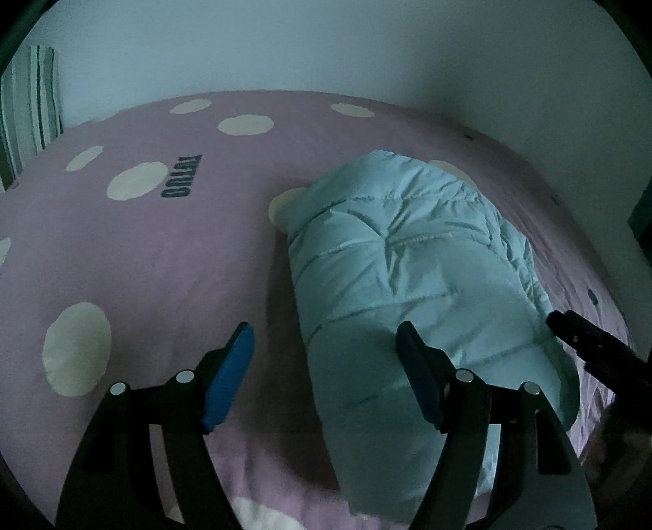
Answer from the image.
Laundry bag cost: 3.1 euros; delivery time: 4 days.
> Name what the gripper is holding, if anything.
Nothing.
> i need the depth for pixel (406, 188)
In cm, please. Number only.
19.2
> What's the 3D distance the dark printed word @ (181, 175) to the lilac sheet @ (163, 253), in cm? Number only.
13.0
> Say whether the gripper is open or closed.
The gripper is open.
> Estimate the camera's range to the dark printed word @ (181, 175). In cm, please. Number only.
26.6
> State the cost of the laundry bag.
The laundry bag costs 3.1 euros.
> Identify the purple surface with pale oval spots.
It is a piece of fabric that looks like a bed sheet.
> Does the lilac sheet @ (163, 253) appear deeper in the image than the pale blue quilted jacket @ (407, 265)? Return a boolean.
True
